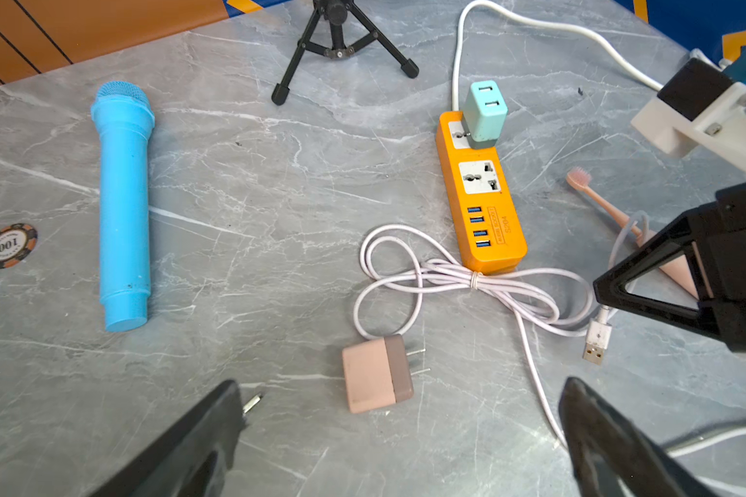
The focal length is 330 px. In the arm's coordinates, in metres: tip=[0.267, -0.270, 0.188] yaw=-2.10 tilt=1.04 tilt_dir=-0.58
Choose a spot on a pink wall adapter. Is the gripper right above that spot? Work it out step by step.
Pink wall adapter: at (375, 376)
Going straight down, the gripper lands at: (386, 418)
Gap right in the image ≈ -0.009 m
Gap up in the image ≈ 0.023 m
Image right, in the arm's axes = (cos(yaw), sin(yaw)) = (cos(-2.10), sin(-2.10)) = (-0.505, -0.863)
Image up, in the arm's axes = (-sin(yaw), cos(yaw)) = (0.863, -0.505)
Move = gap right × image right + gap up × image up = -0.009 × (-0.505, -0.863) + 0.023 × (0.863, -0.505) = (0.024, -0.004) m
Goal = tip + move = (0.267, -0.270) + (0.024, -0.004) = (0.291, -0.274) m
Length of the move = √(0.024² + (-0.004)²) = 0.024 m
Lined up (within 0.02 m)? 0.024 ≥ 0.02, so no
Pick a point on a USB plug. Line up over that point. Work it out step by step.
USB plug: at (598, 342)
Going straight down, the gripper lands at: (386, 418)
Gap right in the image ≈ 0.154 m
Gap up in the image ≈ 0.042 m
Image right, in the arm's axes = (cos(yaw), sin(yaw)) = (cos(-2.10), sin(-2.10)) = (-0.505, -0.863)
Image up, in the arm's axes = (-sin(yaw), cos(yaw)) = (0.863, -0.505)
Move = gap right × image right + gap up × image up = 0.154 × (-0.505, -0.863) + 0.042 × (0.863, -0.505) = (-0.042, -0.154) m
Goal = tip + move = (0.267, -0.270) + (-0.042, -0.154) = (0.225, -0.424) m
Length of the move = √((-0.042)² + (-0.154)²) = 0.160 m
Lined up before moving (within 0.02 m)? 0.160 ≥ 0.02, so no
